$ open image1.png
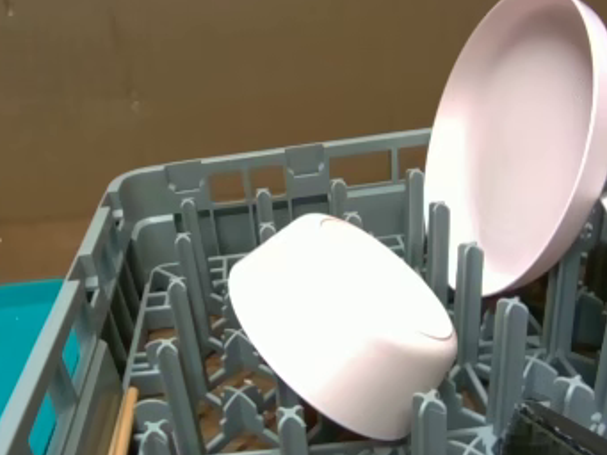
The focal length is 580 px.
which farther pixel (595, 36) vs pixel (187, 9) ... pixel (187, 9)
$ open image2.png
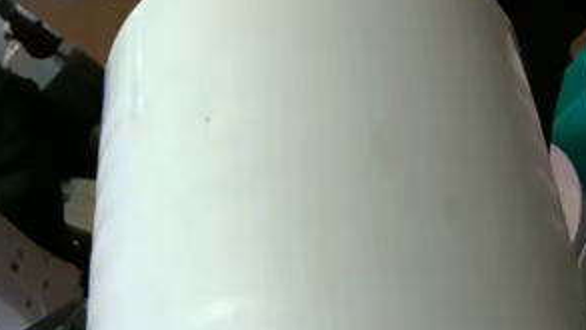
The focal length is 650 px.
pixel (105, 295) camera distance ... 8 centimeters
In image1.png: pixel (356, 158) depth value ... 48 centimeters
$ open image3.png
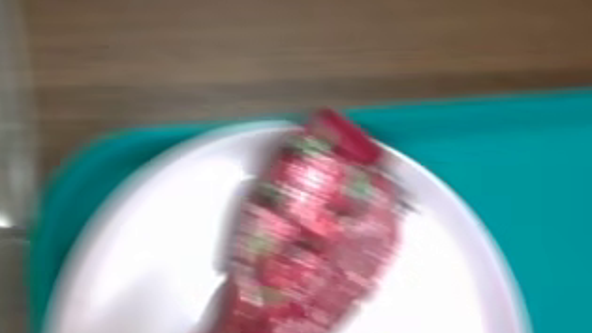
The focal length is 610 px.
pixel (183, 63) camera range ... 26 centimeters
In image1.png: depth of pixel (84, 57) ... 55 centimeters
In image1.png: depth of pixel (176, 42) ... 55 centimeters
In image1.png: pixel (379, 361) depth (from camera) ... 25 centimeters
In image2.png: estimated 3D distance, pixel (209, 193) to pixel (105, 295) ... 2 centimeters
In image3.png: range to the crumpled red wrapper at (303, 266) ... 23 centimeters
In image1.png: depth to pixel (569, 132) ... 33 centimeters
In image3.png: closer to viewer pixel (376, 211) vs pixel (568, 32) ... pixel (376, 211)
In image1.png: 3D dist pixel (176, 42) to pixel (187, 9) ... 3 centimeters
